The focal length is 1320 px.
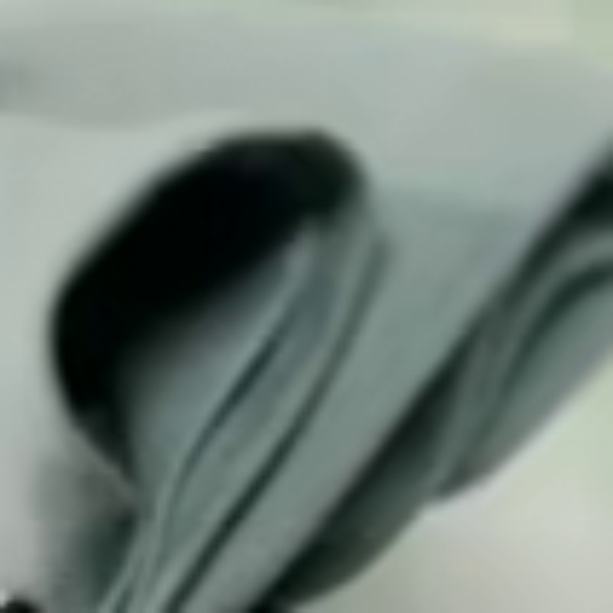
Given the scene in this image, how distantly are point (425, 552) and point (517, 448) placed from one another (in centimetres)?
3.2

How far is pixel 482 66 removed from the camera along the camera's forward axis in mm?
260

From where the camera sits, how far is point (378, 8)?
0.268 meters

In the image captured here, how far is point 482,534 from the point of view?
11.05 inches

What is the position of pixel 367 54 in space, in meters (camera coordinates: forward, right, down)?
(0.270, 0.012, -0.050)

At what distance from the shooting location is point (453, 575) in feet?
0.937

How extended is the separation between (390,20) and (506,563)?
0.113 m

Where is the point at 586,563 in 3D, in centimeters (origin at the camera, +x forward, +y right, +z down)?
(27.2, 5.5, 5.1)

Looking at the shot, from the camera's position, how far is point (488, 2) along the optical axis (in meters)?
0.257

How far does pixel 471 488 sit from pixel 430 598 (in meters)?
0.028

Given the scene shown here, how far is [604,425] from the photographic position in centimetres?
26.4

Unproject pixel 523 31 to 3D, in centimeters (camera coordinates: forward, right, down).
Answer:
(25.5, 4.0, -5.1)

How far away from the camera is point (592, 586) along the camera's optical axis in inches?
10.73

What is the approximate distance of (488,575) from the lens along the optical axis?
282 mm

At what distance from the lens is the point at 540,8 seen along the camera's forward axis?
0.829 feet
